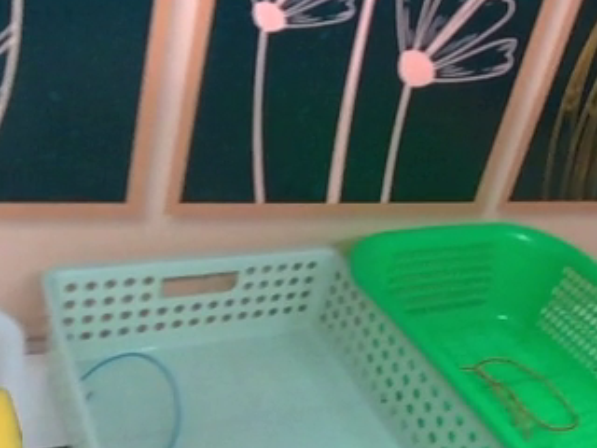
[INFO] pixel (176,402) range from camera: 57.2 centimeters.
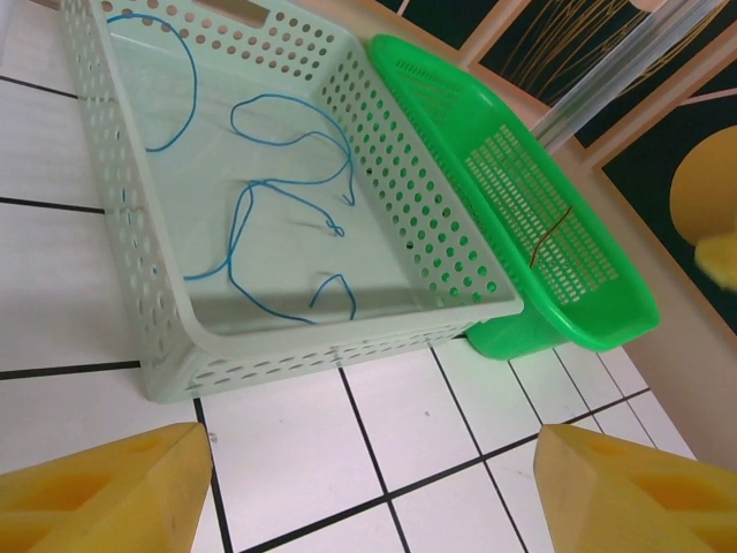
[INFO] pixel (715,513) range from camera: 6.0 centimeters.
